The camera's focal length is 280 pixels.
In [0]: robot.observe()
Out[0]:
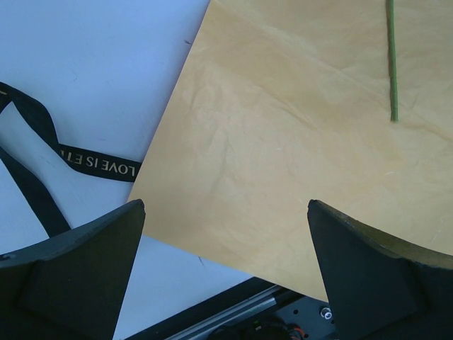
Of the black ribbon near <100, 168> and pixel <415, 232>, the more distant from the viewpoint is pixel <415, 232>.
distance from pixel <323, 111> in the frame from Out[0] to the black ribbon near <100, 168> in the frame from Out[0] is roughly 24.5 centimetres
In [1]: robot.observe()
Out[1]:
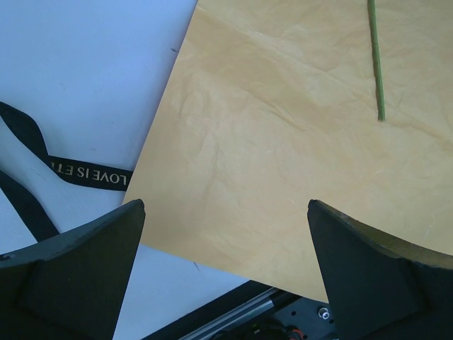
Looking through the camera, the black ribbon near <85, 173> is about 27.8 centimetres away.
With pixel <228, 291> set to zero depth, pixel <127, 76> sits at -5.5 centimetres.
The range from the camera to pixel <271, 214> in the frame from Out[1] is 31.8 centimetres.
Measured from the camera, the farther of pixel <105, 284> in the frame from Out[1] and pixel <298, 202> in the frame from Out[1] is pixel <298, 202> in the frame from Out[1].
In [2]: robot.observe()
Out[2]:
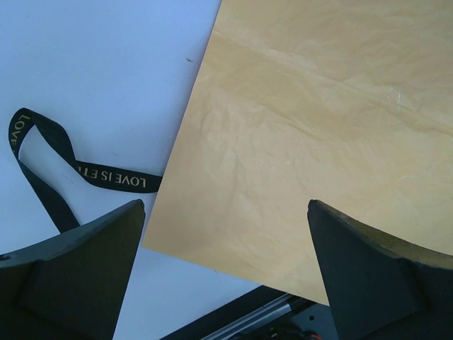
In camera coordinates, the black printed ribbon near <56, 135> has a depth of 28.4 centimetres.
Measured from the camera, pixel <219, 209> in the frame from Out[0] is 30.5 centimetres away.
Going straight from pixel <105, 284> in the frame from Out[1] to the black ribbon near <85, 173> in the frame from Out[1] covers 20.4 centimetres.
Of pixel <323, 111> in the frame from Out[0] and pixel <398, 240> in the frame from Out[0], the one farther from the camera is pixel <323, 111> in the frame from Out[0].
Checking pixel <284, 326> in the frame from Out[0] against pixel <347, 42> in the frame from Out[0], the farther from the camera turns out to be pixel <284, 326> in the frame from Out[0].
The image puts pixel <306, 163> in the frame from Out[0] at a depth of 31.2 centimetres.
